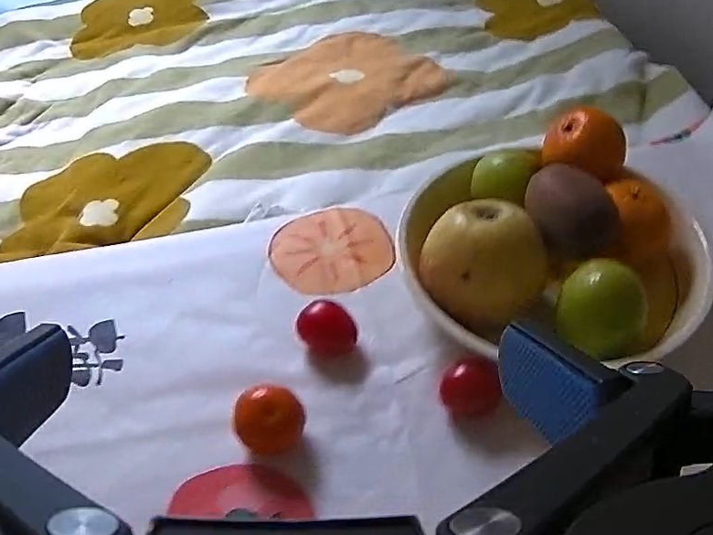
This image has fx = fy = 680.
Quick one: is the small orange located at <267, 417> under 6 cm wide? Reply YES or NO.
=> YES.
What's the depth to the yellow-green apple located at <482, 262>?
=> Approximately 34.5 cm.
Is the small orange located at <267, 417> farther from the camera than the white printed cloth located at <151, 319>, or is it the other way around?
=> The white printed cloth.
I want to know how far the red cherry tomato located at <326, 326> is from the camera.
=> Approximately 37.3 cm.
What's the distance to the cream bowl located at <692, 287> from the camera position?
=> Approximately 35.4 cm.
